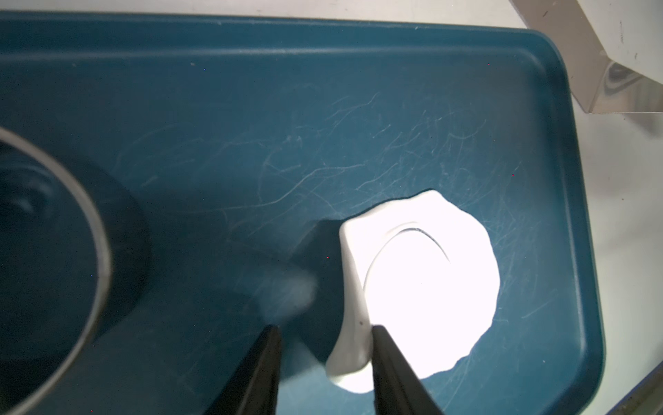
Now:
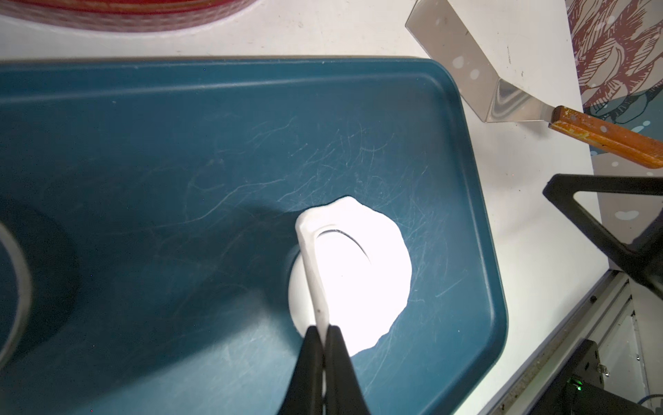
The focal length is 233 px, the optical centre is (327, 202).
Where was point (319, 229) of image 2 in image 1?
[398, 226]
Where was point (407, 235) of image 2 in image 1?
[495, 241]
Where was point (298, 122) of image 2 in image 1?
[382, 98]
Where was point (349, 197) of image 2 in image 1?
[433, 191]
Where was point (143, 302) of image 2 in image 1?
[212, 291]
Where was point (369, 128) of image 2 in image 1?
[459, 111]
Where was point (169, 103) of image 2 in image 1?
[249, 68]
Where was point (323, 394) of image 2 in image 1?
on the gripper
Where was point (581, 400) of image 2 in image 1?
out of view
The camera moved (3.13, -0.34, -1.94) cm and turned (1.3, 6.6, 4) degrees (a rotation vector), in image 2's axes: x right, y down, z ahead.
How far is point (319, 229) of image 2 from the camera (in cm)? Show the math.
Match in image 1: (398, 226)
Lens distortion: small
Without the rotation = (398, 226) rotated by (-1.3, -6.6, -4) degrees = (371, 227)
Parallax in x = 371 - 319 = 52 px
Pixels from centre = 371 - 327 = 44 px
Depth = (focal length × move right - pixels from centre × move ahead) / parallax = (233 × 3.13 - 44 × (-1.94)) / 52 = (729.29 - (-85.36)) / 52 = 814.65 / 52 = 15.7 cm
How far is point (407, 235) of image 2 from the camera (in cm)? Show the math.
Match in image 1: (495, 241)
Lens distortion: small
Without the rotation = (495, 241) rotated by (-1.3, -6.6, -4) degrees = (460, 233)
Parallax in x = 460 - 407 = 53 px
Pixels from centre = 460 - 327 = 133 px
Depth = (focal length × move right - pixels from centre × move ahead) / parallax = (233 × 3.13 - 133 × (-1.94)) / 53 = (729.29 - (-258.02)) / 53 = 987.31 / 53 = 18.6 cm
